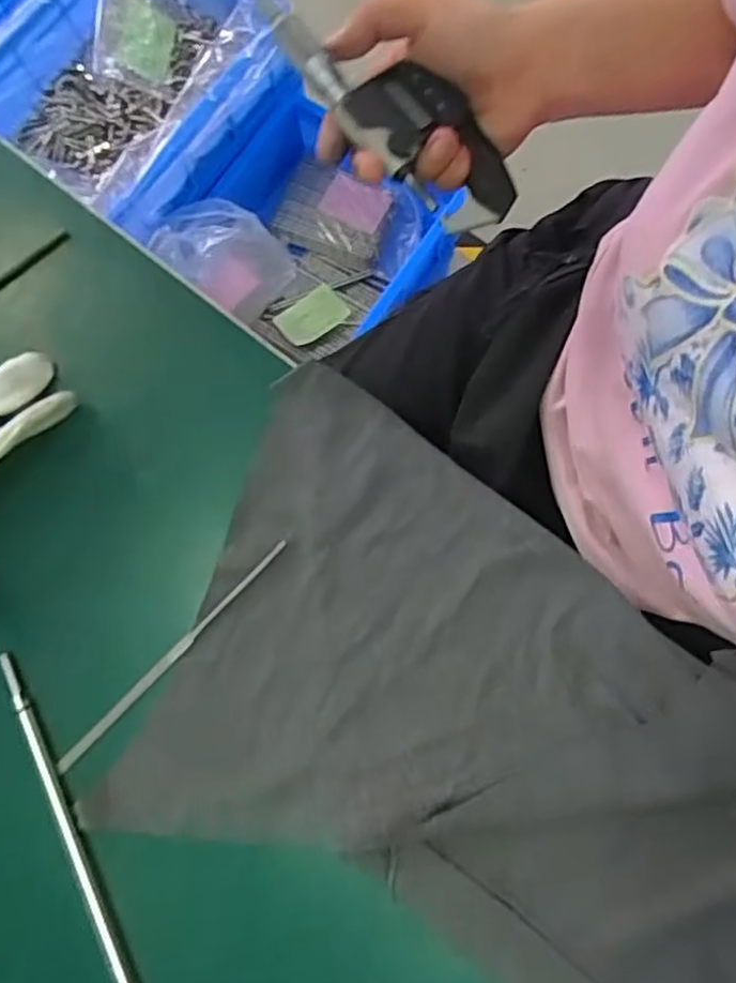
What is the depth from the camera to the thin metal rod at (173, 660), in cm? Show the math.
Edge pixels: (286, 540), (59, 771)
Physical size parallel to the image plane ≈ 14.9 cm
Size in pixels = √((286 - 59)² + (771 - 540)²) = 324 px
Focal length ≈ 710 px
Depth = focal length · physical size / size in pixels = 710 · 14.9 / 324 = 32.7 cm
